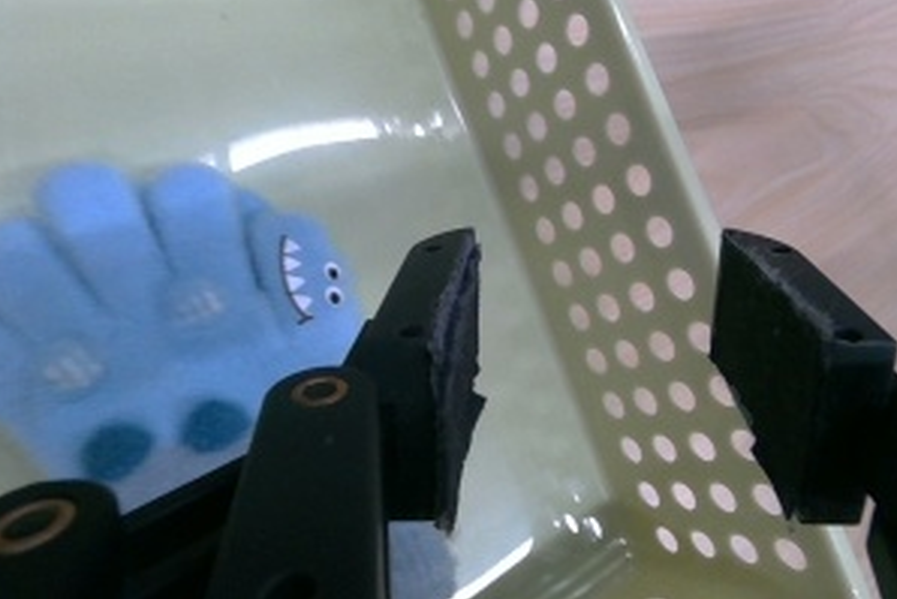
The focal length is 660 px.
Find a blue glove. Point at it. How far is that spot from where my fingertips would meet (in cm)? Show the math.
Where the fingertips would meet: at (597, 284), depth ≈ 11.4 cm
Blue glove: at (158, 296), depth ≈ 15.6 cm
Forward = object depth - fingertip depth = 15.6 - 11.4 = 4.2 cm
Right of the fingertips ≈ -10.2 cm
Down from the fingertips ≈ 0.6 cm
Total distance = √(forward² + right² + down²) = √(4.2² + (-10.2)² + 0.6²) = 11.0 cm
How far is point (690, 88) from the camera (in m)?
0.302
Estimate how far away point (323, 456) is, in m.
0.058
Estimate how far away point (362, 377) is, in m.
0.069
